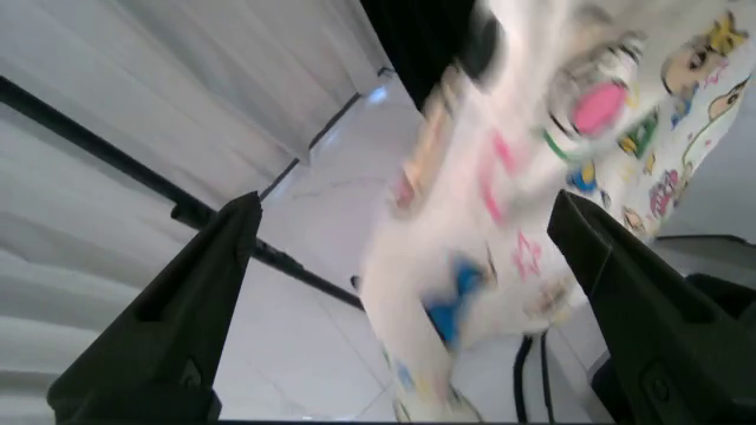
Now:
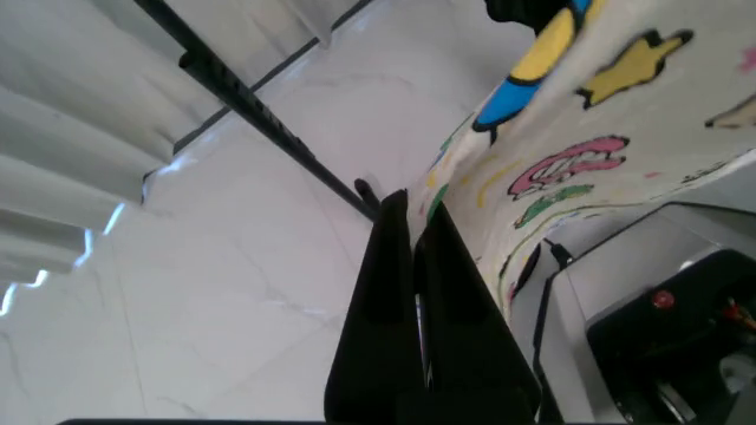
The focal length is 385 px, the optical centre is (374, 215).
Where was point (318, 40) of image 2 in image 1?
[298, 160]
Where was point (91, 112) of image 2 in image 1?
[102, 264]
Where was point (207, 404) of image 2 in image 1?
out of view
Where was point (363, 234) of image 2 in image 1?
[368, 328]
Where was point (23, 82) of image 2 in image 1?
[42, 249]
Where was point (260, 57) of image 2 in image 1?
[249, 184]
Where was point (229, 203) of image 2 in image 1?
[237, 324]
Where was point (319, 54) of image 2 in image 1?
[301, 171]
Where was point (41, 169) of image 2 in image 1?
[58, 326]
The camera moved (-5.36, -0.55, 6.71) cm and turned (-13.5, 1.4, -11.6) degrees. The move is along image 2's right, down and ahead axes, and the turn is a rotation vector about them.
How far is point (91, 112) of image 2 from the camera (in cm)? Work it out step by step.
In image 1: (102, 264)
Lens distortion: small
With the camera's turn undone = (102, 264) rotated by (13.5, -1.4, 11.6) degrees = (88, 115)
Disparity in x = 88 - 91 = -3 px, too small to triangulate
Estimated depth ≈ 120.5 cm
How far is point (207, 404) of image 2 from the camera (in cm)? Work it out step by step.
In image 1: out of view, so can't triangulate
Estimated depth ≈ 110.4 cm
